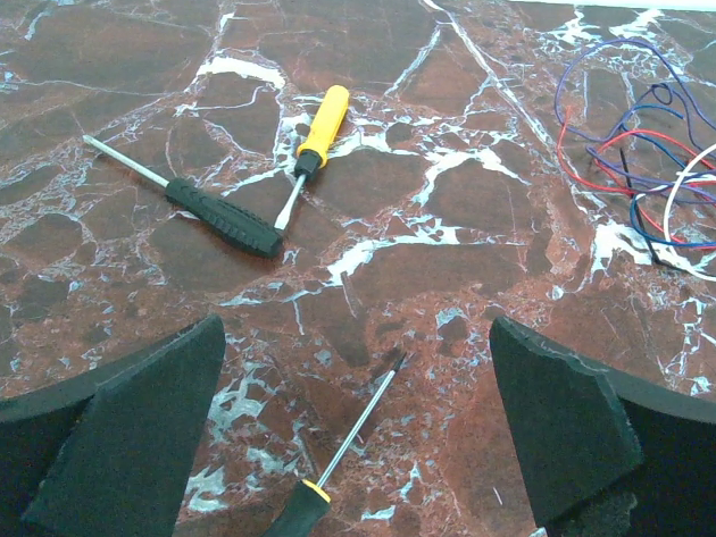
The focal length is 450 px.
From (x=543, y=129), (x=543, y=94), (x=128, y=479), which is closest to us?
(x=128, y=479)

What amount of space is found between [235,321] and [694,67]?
472 millimetres

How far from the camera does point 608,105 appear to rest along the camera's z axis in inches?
14.31

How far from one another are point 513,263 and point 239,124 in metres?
0.200

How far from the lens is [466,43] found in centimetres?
38.6

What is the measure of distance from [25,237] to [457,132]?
0.910 ft

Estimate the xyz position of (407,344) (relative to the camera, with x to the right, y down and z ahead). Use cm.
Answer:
(2.6, 3.9, 23.0)

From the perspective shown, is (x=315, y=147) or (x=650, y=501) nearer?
(x=650, y=501)

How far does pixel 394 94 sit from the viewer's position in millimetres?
337

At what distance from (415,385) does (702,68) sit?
16.88 inches

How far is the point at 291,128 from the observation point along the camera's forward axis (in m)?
0.304

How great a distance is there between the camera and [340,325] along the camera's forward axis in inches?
9.09

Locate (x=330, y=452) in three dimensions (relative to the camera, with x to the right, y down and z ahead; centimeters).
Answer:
(-1.2, 8.2, 19.8)

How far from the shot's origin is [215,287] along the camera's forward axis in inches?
9.20

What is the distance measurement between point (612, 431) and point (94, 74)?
0.366 m

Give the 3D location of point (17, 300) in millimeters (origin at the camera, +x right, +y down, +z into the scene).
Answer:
(-168, 16, 218)

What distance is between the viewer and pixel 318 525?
0.182 meters

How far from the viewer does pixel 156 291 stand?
22.9 cm

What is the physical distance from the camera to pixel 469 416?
0.700 feet

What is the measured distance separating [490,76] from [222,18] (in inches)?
8.86

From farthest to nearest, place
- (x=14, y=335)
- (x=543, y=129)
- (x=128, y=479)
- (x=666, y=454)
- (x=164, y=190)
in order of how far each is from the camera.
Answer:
1. (x=543, y=129)
2. (x=164, y=190)
3. (x=14, y=335)
4. (x=128, y=479)
5. (x=666, y=454)

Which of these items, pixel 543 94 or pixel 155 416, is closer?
pixel 155 416

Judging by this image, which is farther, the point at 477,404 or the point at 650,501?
the point at 477,404
